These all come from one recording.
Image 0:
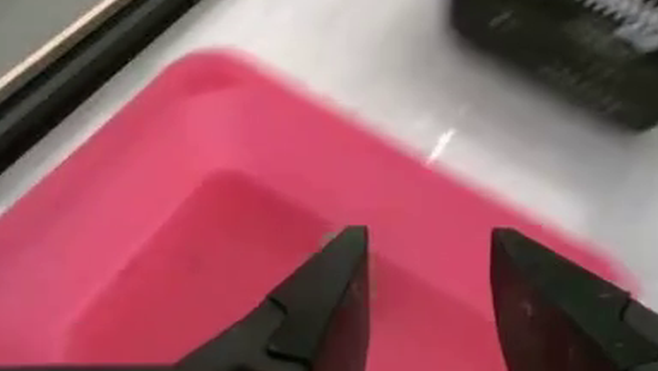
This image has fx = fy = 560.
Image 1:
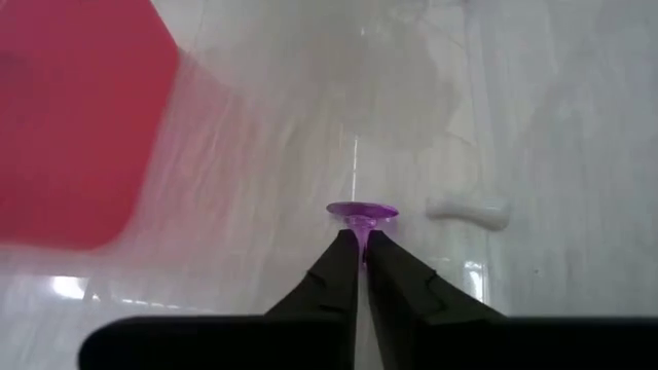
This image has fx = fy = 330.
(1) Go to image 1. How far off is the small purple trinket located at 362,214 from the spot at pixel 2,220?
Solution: Approx. 0.104 meters
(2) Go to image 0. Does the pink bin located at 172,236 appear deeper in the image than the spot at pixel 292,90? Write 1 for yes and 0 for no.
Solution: 1
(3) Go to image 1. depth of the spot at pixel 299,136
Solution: Approx. 0.130 meters
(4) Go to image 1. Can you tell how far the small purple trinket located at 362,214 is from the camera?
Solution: Approx. 0.113 meters
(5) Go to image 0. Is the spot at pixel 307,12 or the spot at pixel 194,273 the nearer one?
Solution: The spot at pixel 194,273
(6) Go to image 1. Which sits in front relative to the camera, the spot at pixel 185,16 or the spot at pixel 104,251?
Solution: The spot at pixel 104,251
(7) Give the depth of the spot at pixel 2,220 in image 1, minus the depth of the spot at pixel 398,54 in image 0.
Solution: -0.221 meters
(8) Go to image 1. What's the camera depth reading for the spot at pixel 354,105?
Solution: Approx. 0.129 meters
